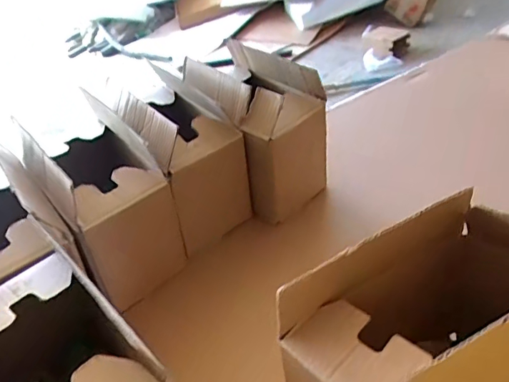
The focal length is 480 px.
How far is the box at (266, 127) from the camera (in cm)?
81.8
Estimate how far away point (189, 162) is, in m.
0.70
